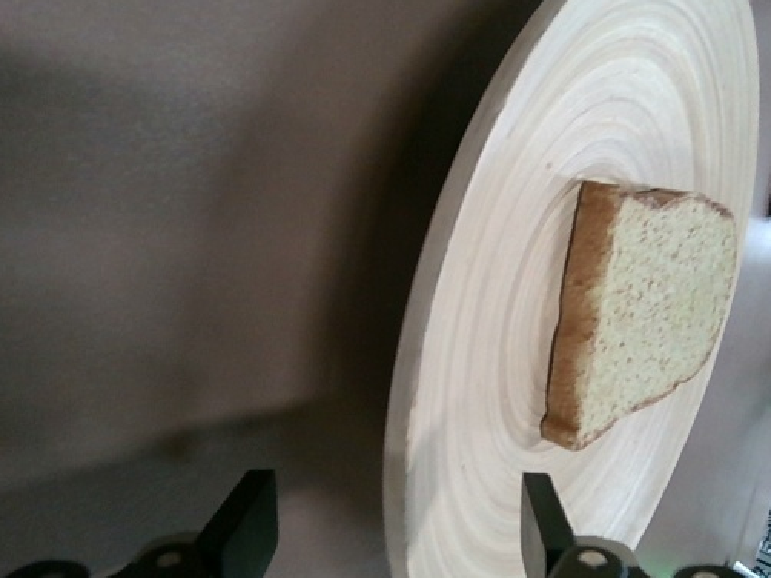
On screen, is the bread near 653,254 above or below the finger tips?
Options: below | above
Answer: above
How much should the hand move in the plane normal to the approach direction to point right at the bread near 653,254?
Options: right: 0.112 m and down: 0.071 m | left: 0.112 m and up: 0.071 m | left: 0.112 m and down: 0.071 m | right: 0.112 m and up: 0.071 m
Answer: right: 0.112 m and up: 0.071 m
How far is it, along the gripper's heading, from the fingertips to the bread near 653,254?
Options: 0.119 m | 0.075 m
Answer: 0.119 m
